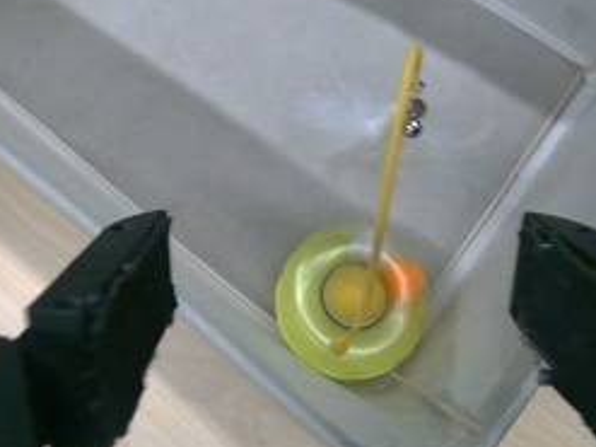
**Question:** Locate the bin with one point.
**Answer:** (148, 32)

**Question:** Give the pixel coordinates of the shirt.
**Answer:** not in the image

**Question:** Which one is closer up, the thin yellow stick at (384, 177) or the spot at (500, 269)?
**Answer:** the spot at (500, 269)

